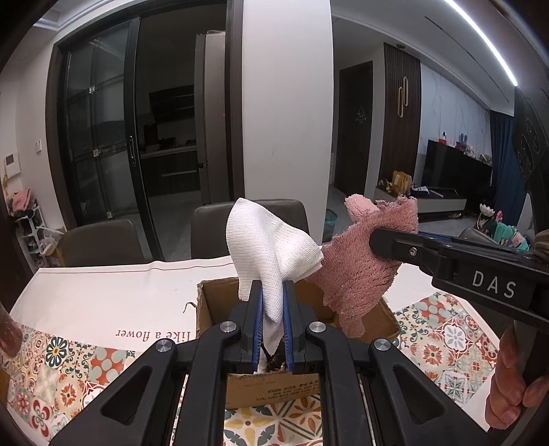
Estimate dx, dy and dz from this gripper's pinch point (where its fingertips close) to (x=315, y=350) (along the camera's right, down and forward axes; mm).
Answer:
(17, 9, -61)

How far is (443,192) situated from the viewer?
2.366 metres

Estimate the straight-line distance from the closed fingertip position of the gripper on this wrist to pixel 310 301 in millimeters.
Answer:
230

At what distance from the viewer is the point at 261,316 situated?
9.6 cm

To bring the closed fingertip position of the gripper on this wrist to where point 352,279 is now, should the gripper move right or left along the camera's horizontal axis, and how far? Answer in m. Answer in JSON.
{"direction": "right", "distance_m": 0.063}

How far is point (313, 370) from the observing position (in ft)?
0.214

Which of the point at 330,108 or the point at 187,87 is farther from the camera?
the point at 187,87

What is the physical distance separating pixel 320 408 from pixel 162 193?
11.525 ft

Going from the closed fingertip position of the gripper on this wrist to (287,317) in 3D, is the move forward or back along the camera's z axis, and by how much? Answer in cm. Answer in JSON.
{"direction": "back", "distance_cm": 4.3}

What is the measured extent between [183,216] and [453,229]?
12.241 ft

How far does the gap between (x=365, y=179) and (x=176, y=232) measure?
2.484 meters

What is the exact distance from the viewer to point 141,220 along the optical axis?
1371mm

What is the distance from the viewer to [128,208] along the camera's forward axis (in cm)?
133.8

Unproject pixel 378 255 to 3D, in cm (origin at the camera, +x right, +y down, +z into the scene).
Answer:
(7.6, 1.6, 13.5)

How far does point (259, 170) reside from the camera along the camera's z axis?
1.302 meters

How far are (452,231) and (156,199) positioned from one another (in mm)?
4528

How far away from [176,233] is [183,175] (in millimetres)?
1333

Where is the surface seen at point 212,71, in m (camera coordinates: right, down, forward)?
(-0.401, -1.094, 1.072)

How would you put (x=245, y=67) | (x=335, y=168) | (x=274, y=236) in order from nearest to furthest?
(x=274, y=236)
(x=245, y=67)
(x=335, y=168)

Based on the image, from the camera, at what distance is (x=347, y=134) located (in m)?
2.904

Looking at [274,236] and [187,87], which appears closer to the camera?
[274,236]

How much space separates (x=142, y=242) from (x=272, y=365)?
1626 mm

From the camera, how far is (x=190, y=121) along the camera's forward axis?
2.921 metres

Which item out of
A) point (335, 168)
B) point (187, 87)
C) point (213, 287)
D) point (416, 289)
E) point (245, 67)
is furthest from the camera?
point (335, 168)

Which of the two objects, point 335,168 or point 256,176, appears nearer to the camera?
point 256,176

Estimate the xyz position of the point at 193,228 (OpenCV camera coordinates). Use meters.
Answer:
(-0.239, -0.015, 0.613)

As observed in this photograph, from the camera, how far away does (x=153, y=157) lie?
2796mm
